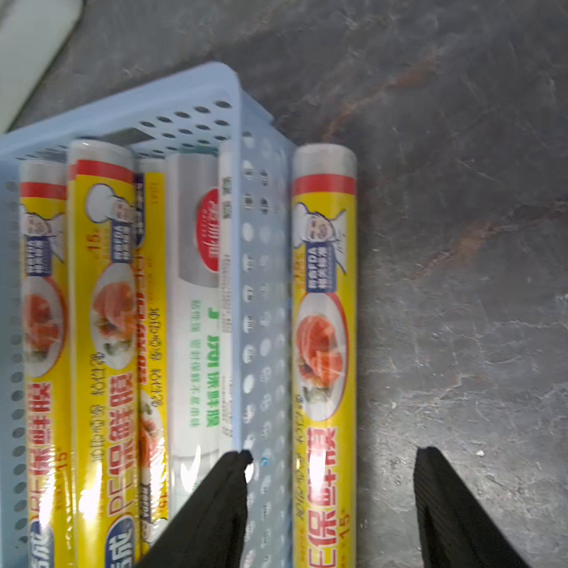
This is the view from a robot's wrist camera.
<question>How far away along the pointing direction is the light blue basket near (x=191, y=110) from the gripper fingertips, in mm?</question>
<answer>Something like 145 mm.</answer>
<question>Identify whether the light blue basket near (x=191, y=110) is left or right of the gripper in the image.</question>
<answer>That's left.</answer>
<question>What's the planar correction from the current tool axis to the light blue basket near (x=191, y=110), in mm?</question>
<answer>The gripper should go 78 mm to the left and 88 mm up.</answer>
